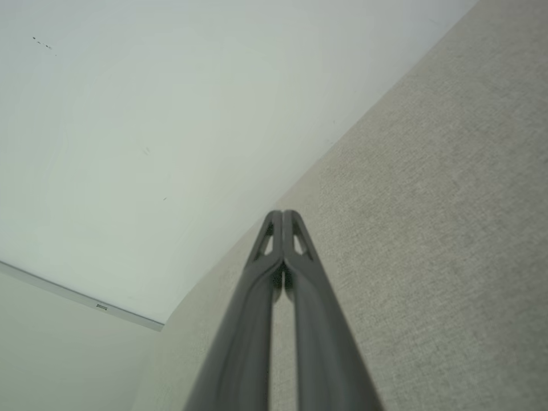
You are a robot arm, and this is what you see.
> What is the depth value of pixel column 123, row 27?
Approximately 19.2 inches.
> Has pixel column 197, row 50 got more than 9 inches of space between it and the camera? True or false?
true
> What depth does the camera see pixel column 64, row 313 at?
Its depth is about 38.1 inches.
